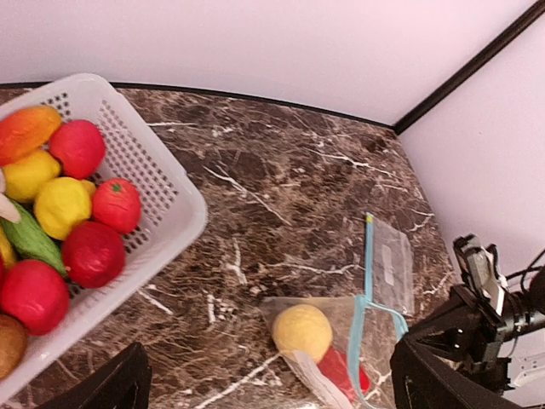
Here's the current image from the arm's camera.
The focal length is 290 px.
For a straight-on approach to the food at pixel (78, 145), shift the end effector 22.5 cm left and 3.3 cm up.
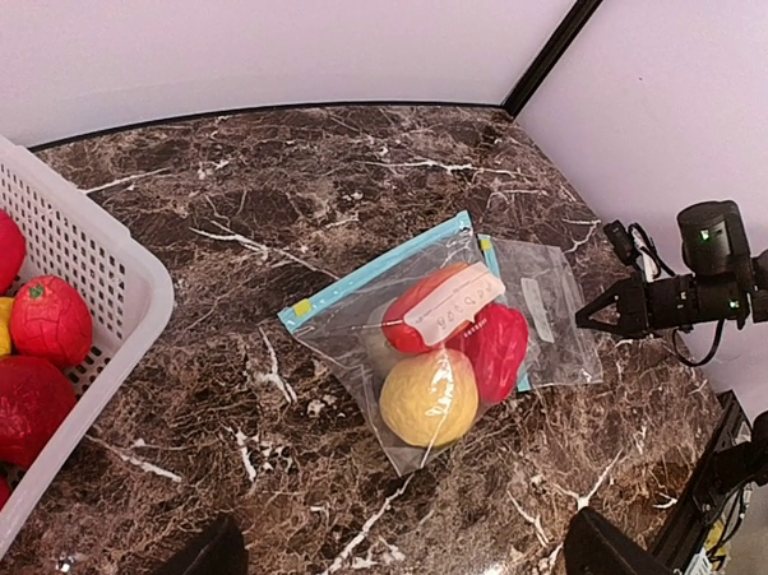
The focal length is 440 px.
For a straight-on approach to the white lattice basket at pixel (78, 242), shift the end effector 22.2 cm left and 2.9 cm up.
